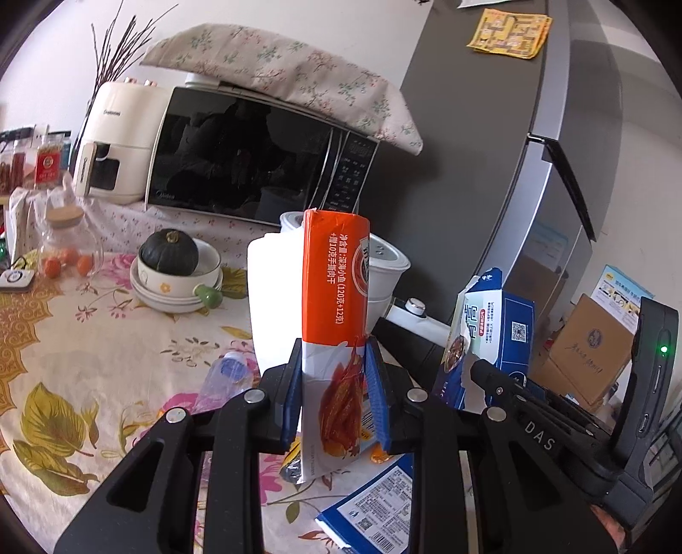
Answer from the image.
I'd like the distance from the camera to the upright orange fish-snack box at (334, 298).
4.0 in.
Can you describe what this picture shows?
A black gripper holds an upright package above a table with a flowered cover, with a microwave and a tall fridge behind it.
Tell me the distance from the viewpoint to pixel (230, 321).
16.2 in.
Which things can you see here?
I can see a gripper, snack packages, a microwave, a fridge, a dark green squash in a bowl, a glass jar, a plastic bottle and cardboard boxes.
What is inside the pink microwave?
The microwave is black, and its contents can't be seen.
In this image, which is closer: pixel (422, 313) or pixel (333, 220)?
Pixel (333, 220).
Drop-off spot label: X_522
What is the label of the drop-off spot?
The drop-off spot is labelled X_522.
